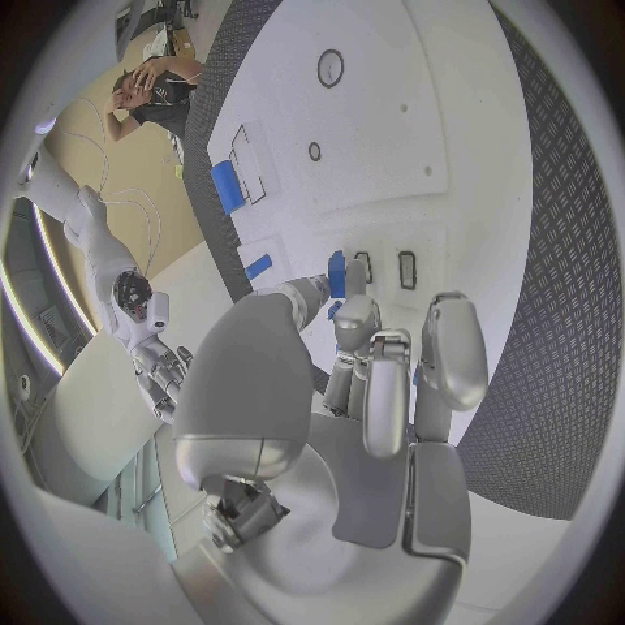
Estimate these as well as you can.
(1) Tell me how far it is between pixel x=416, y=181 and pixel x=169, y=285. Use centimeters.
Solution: Approx. 153.9 centimeters
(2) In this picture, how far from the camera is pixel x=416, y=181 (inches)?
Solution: Approx. 3.2 inches
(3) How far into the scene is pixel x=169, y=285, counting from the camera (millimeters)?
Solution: Approx. 1074 millimeters
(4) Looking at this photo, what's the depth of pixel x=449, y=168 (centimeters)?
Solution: Approx. 6.5 centimeters
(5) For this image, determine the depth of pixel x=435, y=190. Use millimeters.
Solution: Approx. 75 millimeters
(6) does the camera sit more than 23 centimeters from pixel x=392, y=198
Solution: No
